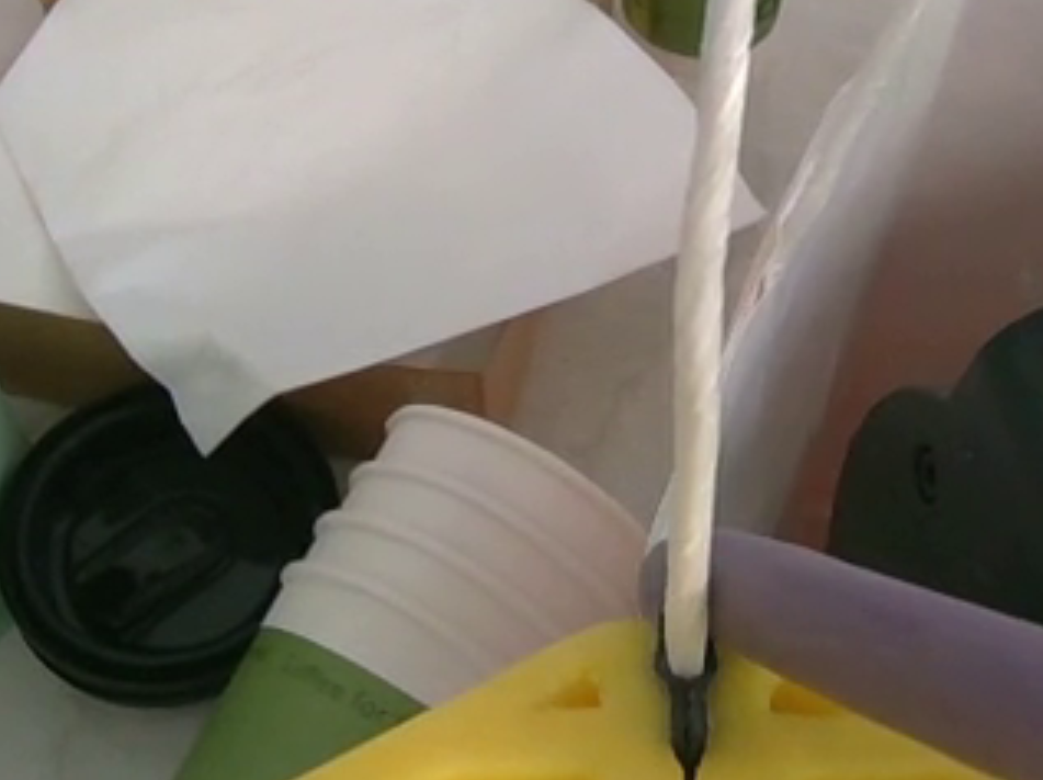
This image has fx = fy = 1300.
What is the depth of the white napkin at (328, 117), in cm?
43.8
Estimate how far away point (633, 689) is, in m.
0.080
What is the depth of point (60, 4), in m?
0.483
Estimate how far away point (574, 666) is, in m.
0.083
